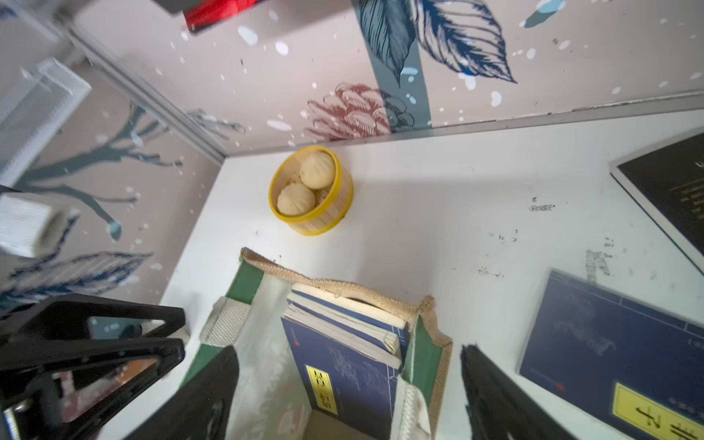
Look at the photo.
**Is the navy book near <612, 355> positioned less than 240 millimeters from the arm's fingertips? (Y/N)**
N

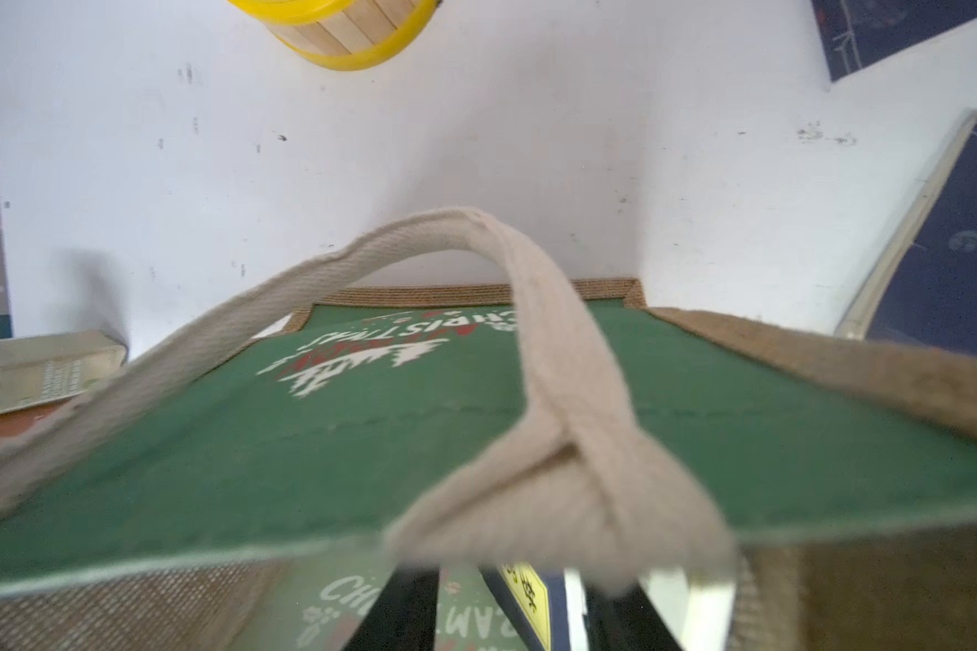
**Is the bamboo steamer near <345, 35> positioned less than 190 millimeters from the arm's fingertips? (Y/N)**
N

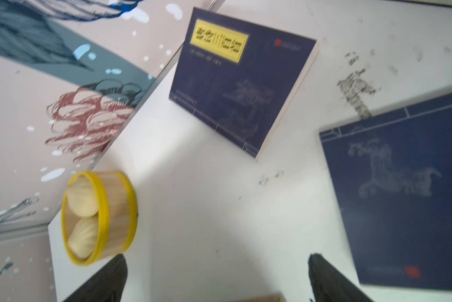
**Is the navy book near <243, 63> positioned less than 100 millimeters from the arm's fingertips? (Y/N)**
N

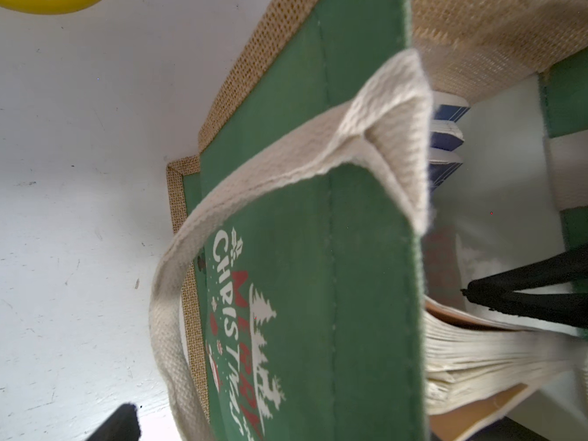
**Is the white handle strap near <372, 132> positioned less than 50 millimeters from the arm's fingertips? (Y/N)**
N

